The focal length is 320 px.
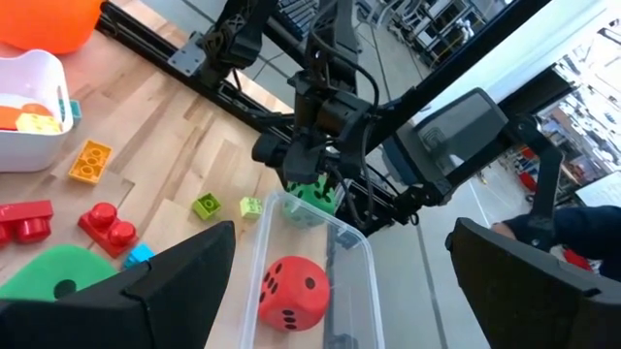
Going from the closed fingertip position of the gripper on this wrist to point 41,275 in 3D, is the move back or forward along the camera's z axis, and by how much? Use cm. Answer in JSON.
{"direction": "forward", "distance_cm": 15.6}

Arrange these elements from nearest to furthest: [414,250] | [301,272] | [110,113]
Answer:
[301,272] < [110,113] < [414,250]

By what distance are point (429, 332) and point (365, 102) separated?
1.991 m

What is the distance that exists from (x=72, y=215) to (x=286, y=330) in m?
0.318

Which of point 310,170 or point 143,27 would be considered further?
point 143,27

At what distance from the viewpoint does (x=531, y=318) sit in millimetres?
71

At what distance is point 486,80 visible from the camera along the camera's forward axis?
139.02 inches

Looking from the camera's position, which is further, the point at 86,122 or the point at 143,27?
the point at 143,27

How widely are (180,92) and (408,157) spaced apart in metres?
1.688

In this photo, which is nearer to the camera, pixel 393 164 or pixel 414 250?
pixel 393 164

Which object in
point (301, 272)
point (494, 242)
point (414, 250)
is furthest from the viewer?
point (414, 250)

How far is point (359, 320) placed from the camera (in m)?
0.444

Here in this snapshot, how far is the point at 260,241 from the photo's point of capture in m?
0.348

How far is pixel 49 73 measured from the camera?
1.297ft

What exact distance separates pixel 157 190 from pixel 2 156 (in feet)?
0.572

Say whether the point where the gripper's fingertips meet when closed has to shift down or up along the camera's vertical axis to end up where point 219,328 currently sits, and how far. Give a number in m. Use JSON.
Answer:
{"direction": "down", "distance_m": 0.180}

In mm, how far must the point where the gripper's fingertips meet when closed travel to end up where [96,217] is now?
366

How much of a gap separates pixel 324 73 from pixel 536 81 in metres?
4.287

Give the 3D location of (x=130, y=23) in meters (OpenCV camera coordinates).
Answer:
(-0.363, -0.306, 0.618)

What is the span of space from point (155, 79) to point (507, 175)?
238.08 inches

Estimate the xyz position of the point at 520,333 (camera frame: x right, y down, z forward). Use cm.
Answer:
(4.9, 3.7, 7.4)

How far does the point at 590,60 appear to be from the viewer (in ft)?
13.553

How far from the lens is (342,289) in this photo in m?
0.493

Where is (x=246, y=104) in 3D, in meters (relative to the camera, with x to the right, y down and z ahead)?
(-0.154, -0.171, 0.732)

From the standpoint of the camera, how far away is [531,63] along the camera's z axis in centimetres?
340.3

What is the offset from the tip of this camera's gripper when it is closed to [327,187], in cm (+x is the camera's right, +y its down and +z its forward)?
(1.5, -0.1, 45.3)

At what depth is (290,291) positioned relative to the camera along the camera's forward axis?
423 millimetres
